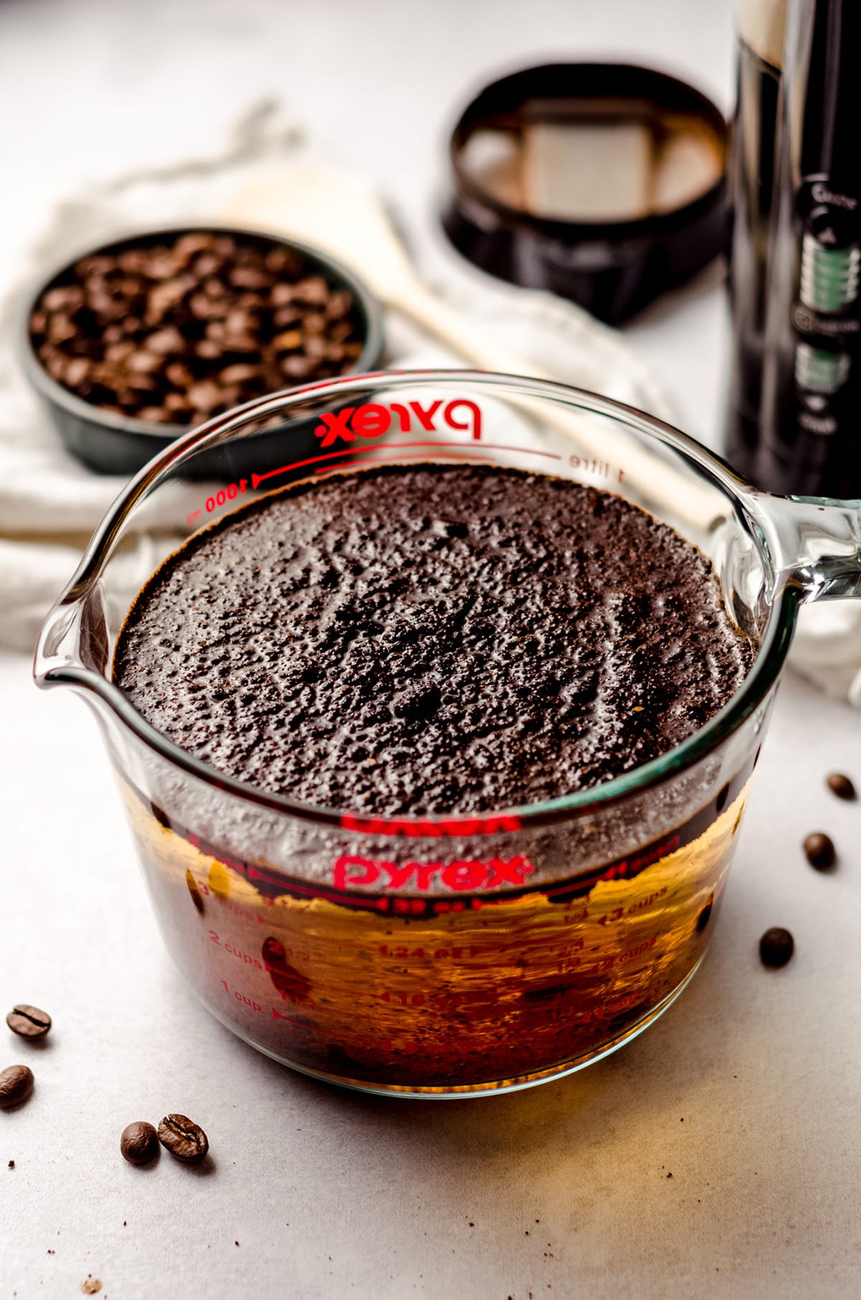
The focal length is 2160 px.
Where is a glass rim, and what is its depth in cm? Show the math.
Position in the image: (430, 821)
Edges: (67, 592), (790, 638)
Size in the image = √((790 - 67)² + (638 - 592)²) = 724 px
Real size ≈ 14.7 cm
Distance from the camera = focal length × real size / size in the image = 2160 × 14.7 / 724 = 43.9 cm
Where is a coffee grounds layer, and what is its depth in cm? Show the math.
Position in the image: (432, 643)
Edges: (120, 648), (739, 632)
Size in the image = √((739 - 120)² + (648 - 632)²) = 619 px
Real size ≈ 13.9 cm
Distance from the camera = focal length × real size / size in the image = 2160 × 13.9 / 619 = 48.5 cm
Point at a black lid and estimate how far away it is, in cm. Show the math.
Position in the image: (585, 246)
Edges: (455, 129), (708, 262)
Size in the image = √((708 - 455)² + (262 - 129)²) = 286 px
Real size ≈ 8.9 cm
Distance from the camera = focal length × real size / size in the image = 2160 × 8.9 / 286 = 67.2 cm
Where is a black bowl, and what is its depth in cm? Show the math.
Position in the image: (151, 438)
Edges: (49, 415), (364, 285)
Size in the image = √((364 - 49)² + (415 - 285)²) = 341 px
Real size ≈ 9.5 cm
Distance from the camera = focal length × real size / size in the image = 2160 × 9.5 / 341 = 60.2 cm
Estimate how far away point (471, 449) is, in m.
0.55
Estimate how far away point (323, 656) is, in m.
0.48
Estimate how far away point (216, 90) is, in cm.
79.3
